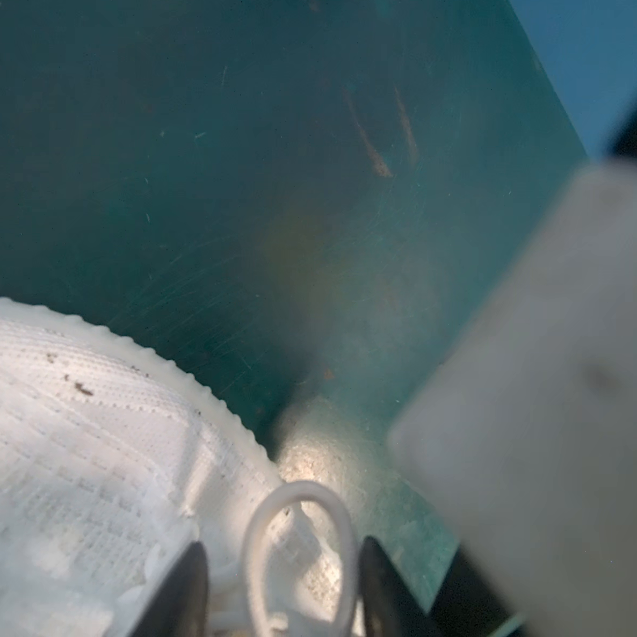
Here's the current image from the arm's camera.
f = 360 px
> Exercise: find the lateral displacement from the fingertips to the cream-white knit shoe. [millimetres] Format: JSON Use signs: + is right.
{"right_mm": -71}
